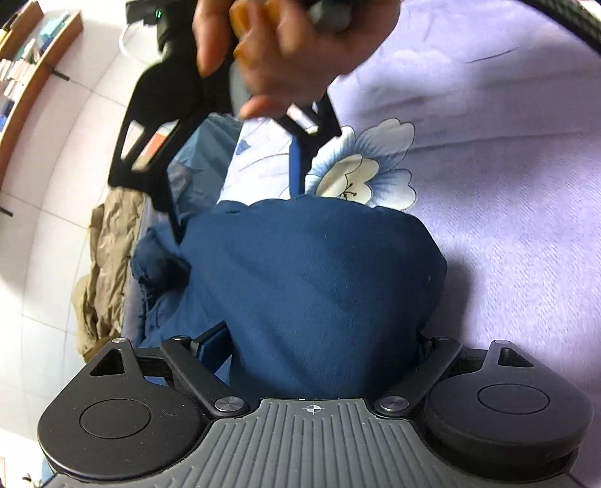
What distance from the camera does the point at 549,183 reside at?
8.9 cm

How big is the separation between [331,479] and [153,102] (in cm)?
17.3

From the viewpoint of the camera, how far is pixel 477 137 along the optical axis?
0.12 metres

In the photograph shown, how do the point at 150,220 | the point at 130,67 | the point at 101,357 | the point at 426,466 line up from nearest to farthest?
1. the point at 426,466
2. the point at 101,357
3. the point at 150,220
4. the point at 130,67

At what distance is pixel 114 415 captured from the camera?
0.155 ft

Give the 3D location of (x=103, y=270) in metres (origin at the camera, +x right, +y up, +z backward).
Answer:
(-0.602, -0.038, -0.659)

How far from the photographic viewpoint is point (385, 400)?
0.06m

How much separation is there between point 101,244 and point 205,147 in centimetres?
41.3

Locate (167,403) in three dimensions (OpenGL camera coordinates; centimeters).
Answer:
(-3.6, -3.6, -5.7)

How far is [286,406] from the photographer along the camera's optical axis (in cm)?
6.3

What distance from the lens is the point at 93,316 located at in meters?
0.78

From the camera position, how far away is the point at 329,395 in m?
0.09

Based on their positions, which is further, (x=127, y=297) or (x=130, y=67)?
(x=130, y=67)

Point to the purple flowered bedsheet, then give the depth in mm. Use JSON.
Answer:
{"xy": [507, 188], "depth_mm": 105}

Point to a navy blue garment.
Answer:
(312, 270)

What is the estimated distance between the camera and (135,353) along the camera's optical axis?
8.2 cm

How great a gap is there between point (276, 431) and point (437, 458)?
0.116 feet

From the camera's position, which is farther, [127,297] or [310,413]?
[127,297]

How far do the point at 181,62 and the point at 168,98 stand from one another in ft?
0.07

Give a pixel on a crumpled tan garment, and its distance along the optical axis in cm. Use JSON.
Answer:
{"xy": [109, 263], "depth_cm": 64.8}
